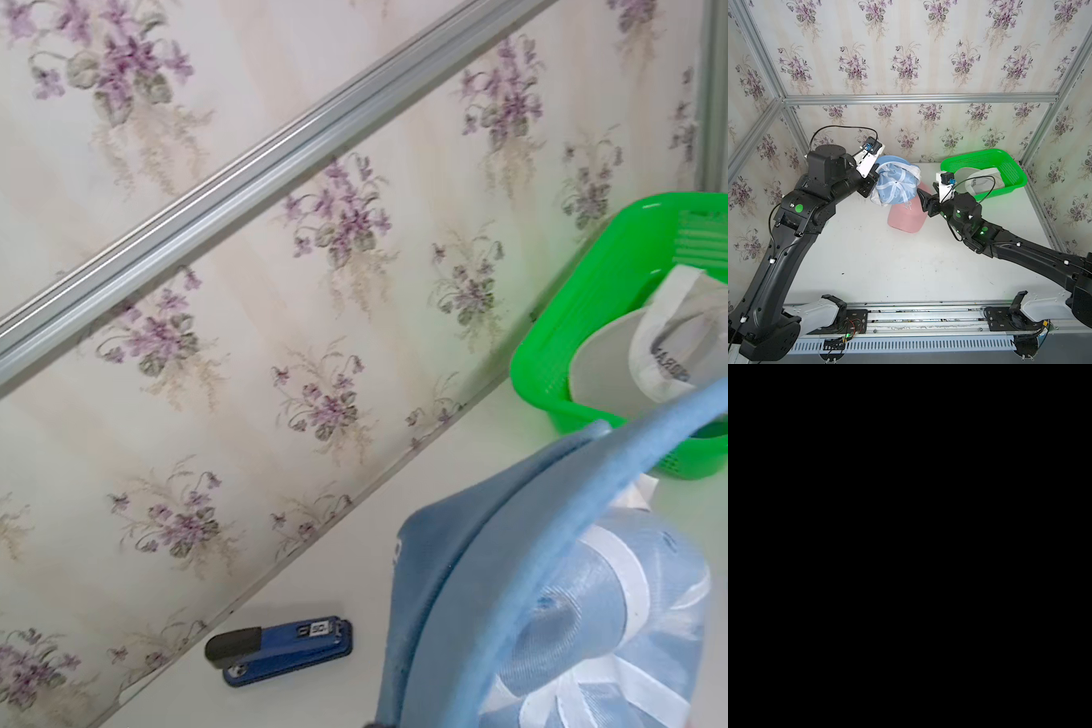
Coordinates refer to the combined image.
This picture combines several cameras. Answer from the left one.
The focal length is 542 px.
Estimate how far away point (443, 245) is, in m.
0.65
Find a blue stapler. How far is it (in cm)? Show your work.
Pixel: (287, 650)
Opposite edges: (212, 665), (352, 629)
Span in the image = √((352 - 212)² + (665 - 629)²) = 145 px
Physical span ≈ 15.1 cm
Distance = focal length · physical span / span in the image = 542 · 15.1 / 145 = 56.4 cm
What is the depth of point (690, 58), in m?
0.73
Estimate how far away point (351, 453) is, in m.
0.71
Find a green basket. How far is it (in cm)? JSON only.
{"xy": [535, 365], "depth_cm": 64.3}
